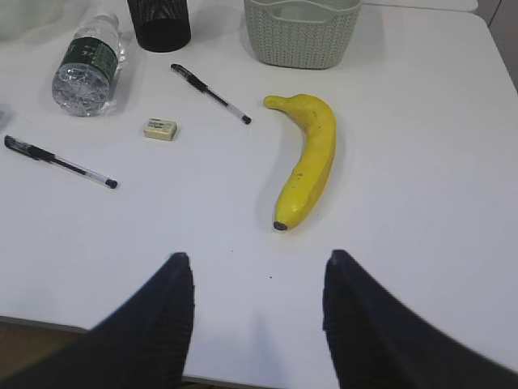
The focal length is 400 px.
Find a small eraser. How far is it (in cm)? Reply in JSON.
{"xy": [163, 130], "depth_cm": 45.6}
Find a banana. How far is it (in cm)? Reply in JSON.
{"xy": [312, 113], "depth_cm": 44.2}
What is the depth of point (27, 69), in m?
0.54
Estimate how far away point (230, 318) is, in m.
0.33
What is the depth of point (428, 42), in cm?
59.2
